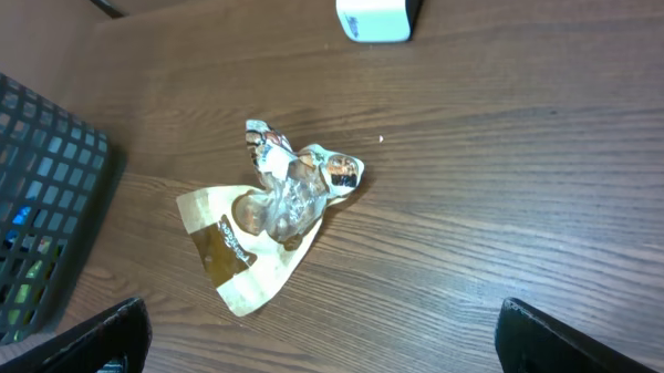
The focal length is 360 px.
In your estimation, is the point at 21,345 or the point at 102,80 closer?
the point at 21,345

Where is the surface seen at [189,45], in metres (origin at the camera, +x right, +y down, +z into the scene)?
(-0.269, -0.266, 0.666)

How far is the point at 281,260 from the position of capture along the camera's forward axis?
1.315 ft

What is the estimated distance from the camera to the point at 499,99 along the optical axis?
14.56 inches

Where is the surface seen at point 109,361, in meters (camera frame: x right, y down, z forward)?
(-0.049, 0.039, 0.077)

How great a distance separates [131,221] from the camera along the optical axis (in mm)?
568

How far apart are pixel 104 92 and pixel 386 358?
0.780 m

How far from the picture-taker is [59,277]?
548 millimetres

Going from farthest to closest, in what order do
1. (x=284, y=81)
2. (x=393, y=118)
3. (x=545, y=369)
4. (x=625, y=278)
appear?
1. (x=284, y=81)
2. (x=393, y=118)
3. (x=625, y=278)
4. (x=545, y=369)

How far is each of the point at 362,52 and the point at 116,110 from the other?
0.534 metres

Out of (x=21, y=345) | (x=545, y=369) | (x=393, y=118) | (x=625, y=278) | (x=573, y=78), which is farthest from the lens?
(x=21, y=345)

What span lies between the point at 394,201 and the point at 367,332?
13.4 cm

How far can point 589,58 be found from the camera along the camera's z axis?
34.5 centimetres

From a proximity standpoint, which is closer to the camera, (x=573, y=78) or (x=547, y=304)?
(x=547, y=304)

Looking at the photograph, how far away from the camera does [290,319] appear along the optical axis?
390 millimetres

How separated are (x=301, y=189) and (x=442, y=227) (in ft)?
0.502

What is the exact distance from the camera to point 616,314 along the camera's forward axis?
27.5cm

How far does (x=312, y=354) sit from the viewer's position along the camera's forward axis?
36.7 cm

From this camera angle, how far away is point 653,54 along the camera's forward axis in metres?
0.323

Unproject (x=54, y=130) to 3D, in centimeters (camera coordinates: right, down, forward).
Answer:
(-40.5, -8.2, 50.6)

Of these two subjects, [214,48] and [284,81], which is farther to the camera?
[214,48]

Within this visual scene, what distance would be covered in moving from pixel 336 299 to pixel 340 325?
0.026 metres

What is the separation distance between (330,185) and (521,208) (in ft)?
0.611
